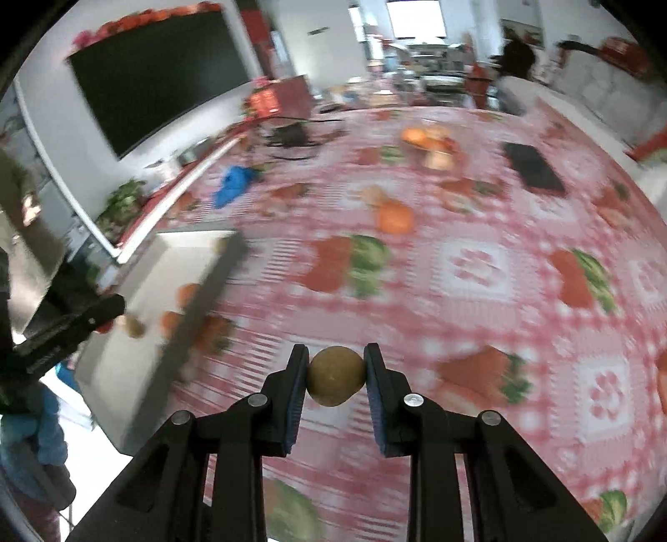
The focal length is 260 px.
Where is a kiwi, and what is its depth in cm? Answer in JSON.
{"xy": [337, 373], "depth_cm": 9.9}
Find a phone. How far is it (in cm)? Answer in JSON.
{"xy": [538, 177], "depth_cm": 25.8}
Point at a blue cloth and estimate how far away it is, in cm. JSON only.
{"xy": [237, 179], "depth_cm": 41.9}
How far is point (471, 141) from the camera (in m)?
0.367
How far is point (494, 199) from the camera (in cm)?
26.1
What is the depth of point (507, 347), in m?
0.160
